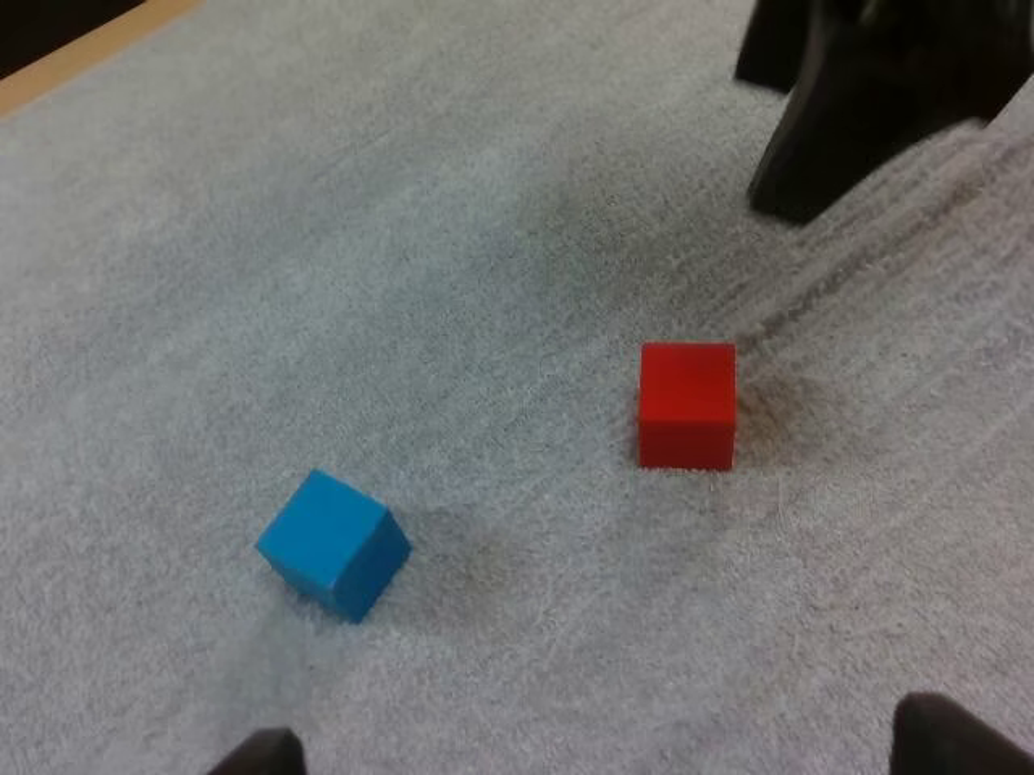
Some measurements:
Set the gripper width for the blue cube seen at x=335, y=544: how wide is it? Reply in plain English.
Something like 4.0 cm.
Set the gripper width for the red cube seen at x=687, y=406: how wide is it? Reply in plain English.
Something like 2.9 cm.
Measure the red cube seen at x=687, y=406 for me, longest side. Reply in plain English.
Approximately 4.2 cm.
